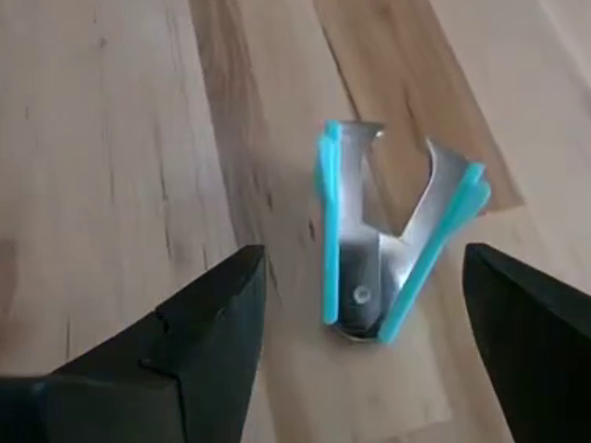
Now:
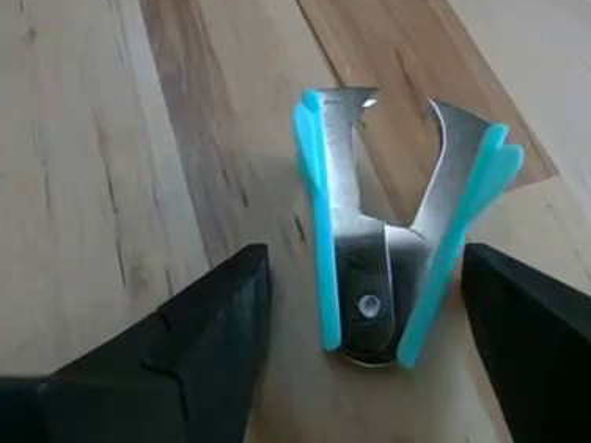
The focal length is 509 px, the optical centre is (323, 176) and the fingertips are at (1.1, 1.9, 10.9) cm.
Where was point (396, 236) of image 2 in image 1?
[388, 244]
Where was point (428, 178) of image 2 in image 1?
[417, 200]
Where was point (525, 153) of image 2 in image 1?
[493, 190]
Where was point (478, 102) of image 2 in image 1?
[466, 139]
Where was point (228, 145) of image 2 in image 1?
[259, 152]
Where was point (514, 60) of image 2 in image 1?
[501, 105]
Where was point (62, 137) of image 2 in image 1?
[124, 134]
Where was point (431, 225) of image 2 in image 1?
[415, 238]
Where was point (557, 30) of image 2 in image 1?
[541, 84]
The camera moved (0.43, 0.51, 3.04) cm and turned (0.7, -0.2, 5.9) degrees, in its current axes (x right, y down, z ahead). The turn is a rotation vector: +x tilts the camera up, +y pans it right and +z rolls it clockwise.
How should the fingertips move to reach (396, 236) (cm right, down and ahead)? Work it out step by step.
Same point in image 1: (388, 244)
Lens distortion: small
Without the rotation = (388, 244) rotated by (-0.7, 0.2, -5.9) degrees = (397, 243)
Disparity in y = 243 - 236 = 7 px, too small to triangulate
Depth by eye ≈ 11.2 cm
Right of the camera = (x - centre x) * depth / focal length = (396 - 323) * 11.2 / 509 = 1.6 cm
Down from the camera = (y - centre y) * depth / focal length = (236 - 176) * 11.2 / 509 = 1.3 cm
Offset = (right, down, depth) - fingertips = (1.6, 1.3, 11.2) - (1.1, 1.9, 10.9) = (0.5, -0.6, 0.3) cm
Between the fingers? yes
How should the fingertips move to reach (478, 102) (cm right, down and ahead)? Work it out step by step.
Same point in image 1: (466, 139)
Lens distortion: small
Without the rotation = (466, 139) rotated by (-0.7, 0.2, -5.9) degrees = (464, 131)
Disparity in y = 131 - 102 = 29 px
Pixels from centre = 131 - 176 = -45 px
Depth = (focal length * move down - pixels from centre * move ahead) / disparity = (509 * 0.51 - (-45) * 3.04) / 29 = (259.59 - (-136.8)) / 29 = 396.39 / 29 = 13.7 cm
Right of the camera = (x - centre x) * depth / focal length = (478 - 323) * 13.7 / 509 = 4.2 cm
Down from the camera = (y - centre y) * depth / focal length = (102 - 176) * 13.7 / 509 = -2.0 cm
Offset = (right, down, depth) - fingertips = (4.2, -2.0, 13.7) - (1.1, 1.9, 10.9) = (3.1, -3.9, 2.8) cm
Between the fingers? no
